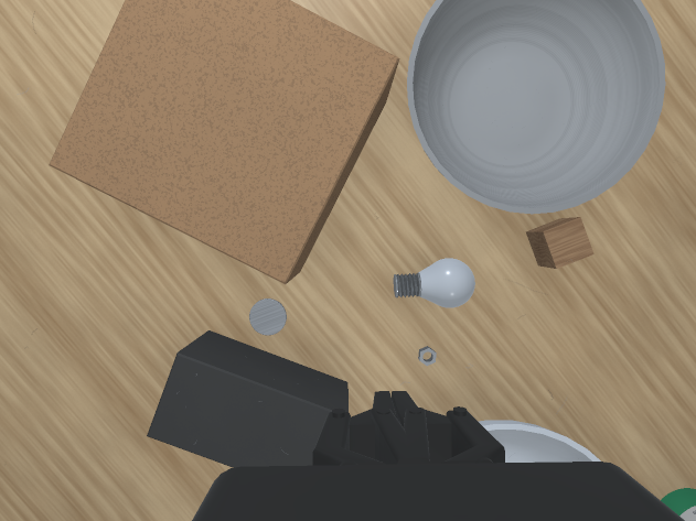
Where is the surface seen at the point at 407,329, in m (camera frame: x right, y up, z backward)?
(0.036, -0.042, -0.253)

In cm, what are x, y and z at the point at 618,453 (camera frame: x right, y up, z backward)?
(16.8, -12.0, -25.9)

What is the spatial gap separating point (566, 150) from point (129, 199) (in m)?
0.231

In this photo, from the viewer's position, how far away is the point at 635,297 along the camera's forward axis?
0.252 metres

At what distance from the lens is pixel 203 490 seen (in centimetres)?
25.9

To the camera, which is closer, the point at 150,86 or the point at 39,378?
the point at 150,86

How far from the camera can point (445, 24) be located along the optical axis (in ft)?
0.723

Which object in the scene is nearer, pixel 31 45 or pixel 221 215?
pixel 221 215

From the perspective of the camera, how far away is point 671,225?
0.818 feet

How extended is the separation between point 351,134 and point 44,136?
7.50 inches

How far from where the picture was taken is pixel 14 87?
0.242 m

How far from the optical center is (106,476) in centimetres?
25.8

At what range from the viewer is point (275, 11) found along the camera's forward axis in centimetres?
17.9

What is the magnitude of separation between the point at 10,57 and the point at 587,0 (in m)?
0.323

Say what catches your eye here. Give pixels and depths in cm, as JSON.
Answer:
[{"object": "coin", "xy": [267, 316], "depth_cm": 25.0}, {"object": "nut", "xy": [427, 360], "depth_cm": 25.2}, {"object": "box", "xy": [228, 120], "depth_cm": 18.2}, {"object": "bowl", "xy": [535, 95], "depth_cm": 24.0}, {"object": "block", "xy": [244, 404], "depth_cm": 20.5}, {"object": "bulb", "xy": [438, 283], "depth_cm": 22.5}]

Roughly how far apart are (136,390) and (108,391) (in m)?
0.017

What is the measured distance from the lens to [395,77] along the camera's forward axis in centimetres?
24.3
